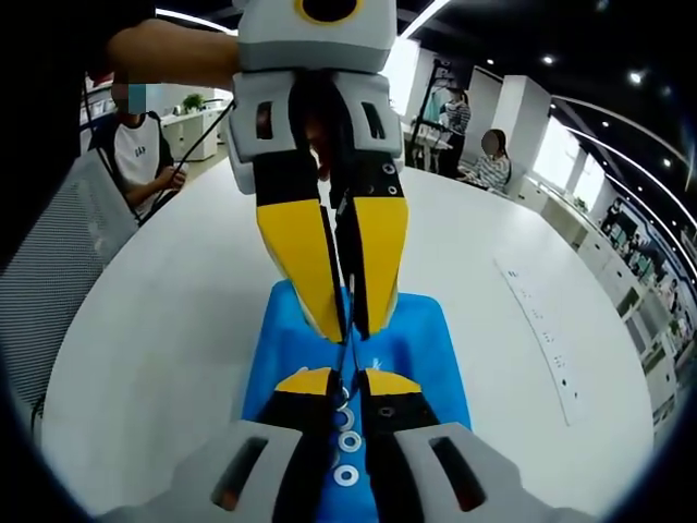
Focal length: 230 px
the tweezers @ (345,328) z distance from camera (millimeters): 74
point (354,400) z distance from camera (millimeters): 145
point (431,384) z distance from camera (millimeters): 138
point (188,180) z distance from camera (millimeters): 2054
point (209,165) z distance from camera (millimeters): 2461
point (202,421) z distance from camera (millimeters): 108
